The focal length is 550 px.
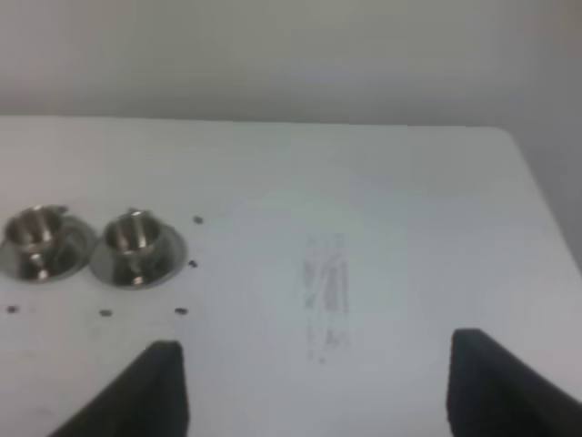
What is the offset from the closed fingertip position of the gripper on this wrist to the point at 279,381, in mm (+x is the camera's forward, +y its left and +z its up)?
(349, 14, -107)

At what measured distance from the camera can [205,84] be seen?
2.549 feet

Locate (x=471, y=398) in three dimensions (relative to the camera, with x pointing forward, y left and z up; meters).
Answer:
(0.105, -0.033, -0.033)

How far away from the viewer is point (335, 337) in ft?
1.654

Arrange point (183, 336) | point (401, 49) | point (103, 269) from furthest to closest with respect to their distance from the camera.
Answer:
point (401, 49), point (103, 269), point (183, 336)

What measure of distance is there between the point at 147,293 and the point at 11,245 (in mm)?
140

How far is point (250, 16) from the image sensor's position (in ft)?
2.300

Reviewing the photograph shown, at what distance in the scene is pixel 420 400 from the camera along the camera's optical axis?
1.507ft

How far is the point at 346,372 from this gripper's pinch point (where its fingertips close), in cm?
37.4

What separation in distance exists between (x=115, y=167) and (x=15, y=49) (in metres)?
0.227

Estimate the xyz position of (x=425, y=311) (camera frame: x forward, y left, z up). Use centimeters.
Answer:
(52.8, -12.5, -8.7)

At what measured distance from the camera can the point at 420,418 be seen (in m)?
0.448

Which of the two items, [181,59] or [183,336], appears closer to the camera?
[183,336]

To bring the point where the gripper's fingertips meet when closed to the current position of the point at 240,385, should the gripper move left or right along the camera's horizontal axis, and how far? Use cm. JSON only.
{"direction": "left", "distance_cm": 4.6}

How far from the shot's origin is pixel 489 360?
3.94 inches

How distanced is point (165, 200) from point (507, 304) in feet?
1.262

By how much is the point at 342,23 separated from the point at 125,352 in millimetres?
472

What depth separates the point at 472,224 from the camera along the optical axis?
62.1 centimetres

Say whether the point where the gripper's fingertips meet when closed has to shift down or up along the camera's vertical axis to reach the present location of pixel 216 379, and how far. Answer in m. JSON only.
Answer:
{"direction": "down", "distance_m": 0.104}

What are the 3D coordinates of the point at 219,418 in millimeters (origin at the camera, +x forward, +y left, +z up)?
(443, 58, -157)

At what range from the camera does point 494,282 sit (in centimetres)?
55.7

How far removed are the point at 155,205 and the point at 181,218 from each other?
0.040 meters

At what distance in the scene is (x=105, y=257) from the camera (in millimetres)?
563

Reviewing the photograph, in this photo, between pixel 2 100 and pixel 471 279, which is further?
pixel 2 100

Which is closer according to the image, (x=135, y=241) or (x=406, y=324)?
(x=406, y=324)

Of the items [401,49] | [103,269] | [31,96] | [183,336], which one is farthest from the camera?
[31,96]

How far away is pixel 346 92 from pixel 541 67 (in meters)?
0.260
